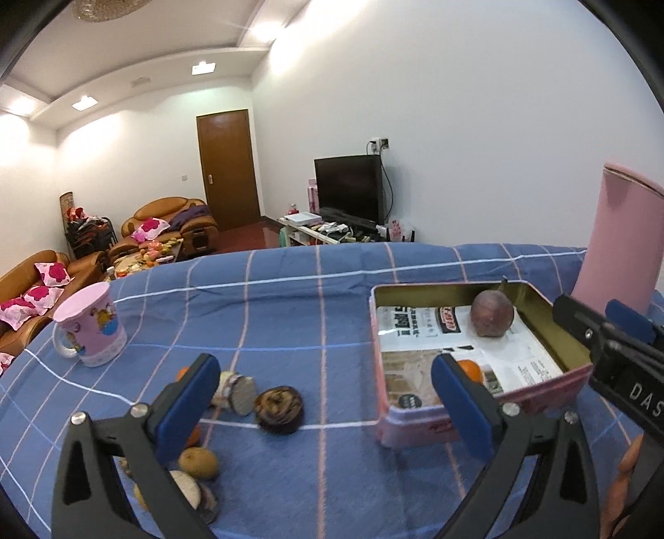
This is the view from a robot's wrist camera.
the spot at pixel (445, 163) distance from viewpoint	111 cm
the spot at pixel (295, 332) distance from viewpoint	27 cm
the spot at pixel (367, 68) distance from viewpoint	126 cm
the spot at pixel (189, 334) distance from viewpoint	28 cm
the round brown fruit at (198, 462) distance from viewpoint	12 cm
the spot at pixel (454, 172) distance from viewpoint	108 cm
